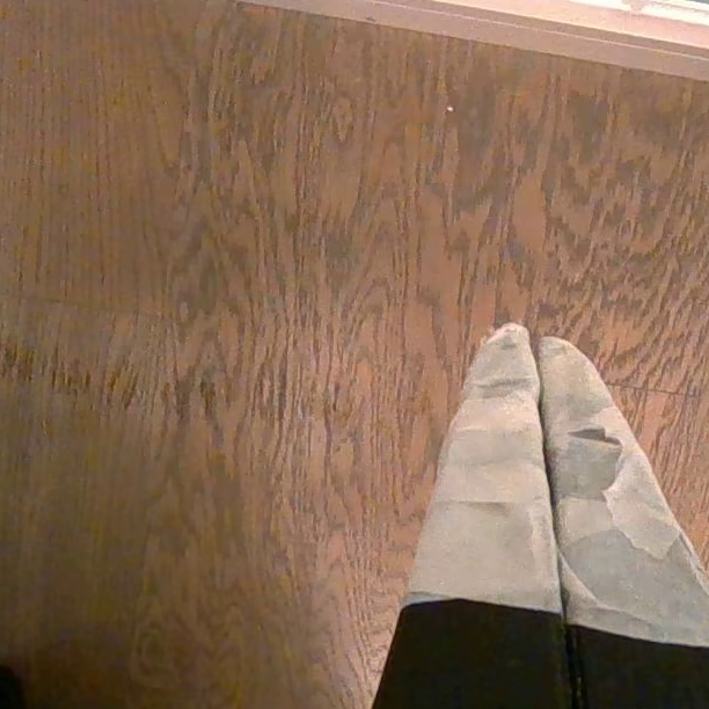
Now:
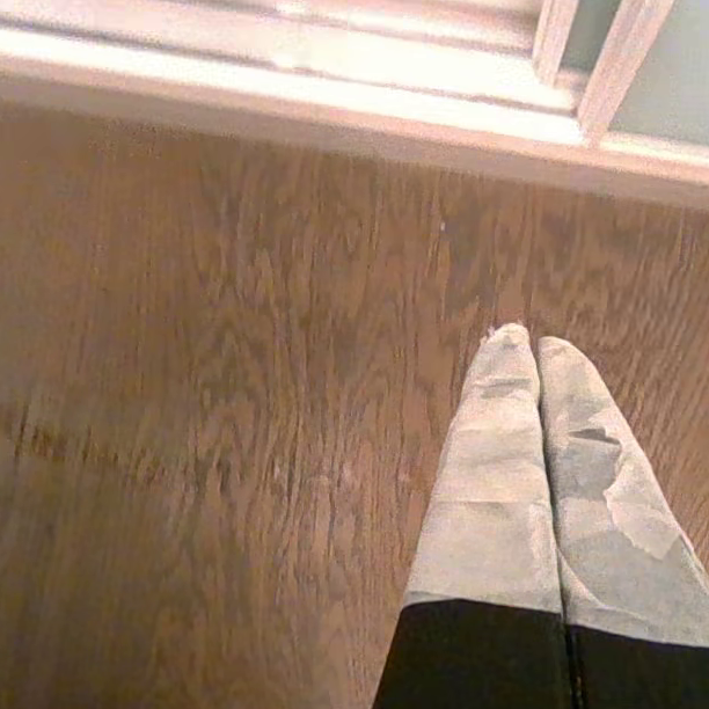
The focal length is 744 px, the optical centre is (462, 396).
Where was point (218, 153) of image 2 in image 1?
[180, 16]
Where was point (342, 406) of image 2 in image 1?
[336, 320]
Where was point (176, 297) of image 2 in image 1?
[142, 194]
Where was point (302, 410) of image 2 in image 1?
[292, 325]
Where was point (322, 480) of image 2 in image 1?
[316, 402]
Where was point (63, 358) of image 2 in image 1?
[19, 266]
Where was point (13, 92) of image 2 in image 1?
out of view
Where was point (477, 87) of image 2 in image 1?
out of view
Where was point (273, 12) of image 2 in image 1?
out of view
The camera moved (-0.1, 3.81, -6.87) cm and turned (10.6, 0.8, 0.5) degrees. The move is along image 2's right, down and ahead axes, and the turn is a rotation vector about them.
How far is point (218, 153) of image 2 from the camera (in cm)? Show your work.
In image 1: (180, 16)
Lens distortion: small
With the camera's turn undone = (180, 16) rotated by (-10.6, -0.8, -0.5) degrees = (186, 177)
Shift in x = 186 - 218 = -32 px
Pixels from centre = 186 - 462 = -276 px
Depth = (focal length × move right - pixels from centre × move ahead) / shift = (744 × (-0.1) - (-276) × (-6.87)) / (-32) = (-74.4 - 1896.12) / (-32) = -1970.52 / (-32) = 61.6 cm
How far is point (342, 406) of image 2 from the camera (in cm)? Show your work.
In image 1: (336, 320)
Lens distortion: small
With the camera's turn undone = (336, 320) rotated by (-10.6, -0.8, -0.5) degrees = (325, 459)
Shift in y = 459 - 406 = 53 px
Pixels from centre = 459 - 396 = 63 px
Depth = (focal length × move down - pixels from centre × move ahead) / shift = (744 × 3.81 - 63 × (-6.87)) / 53 = (2834.64 - (-432.81)) / 53 = 3267.45 / 53 = 61.6 cm
